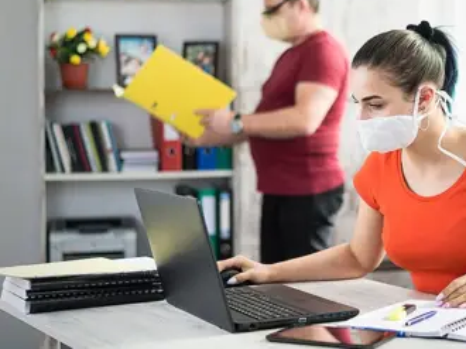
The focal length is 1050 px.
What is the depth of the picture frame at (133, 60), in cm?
476.2
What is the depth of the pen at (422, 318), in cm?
204.5
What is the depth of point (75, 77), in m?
4.621
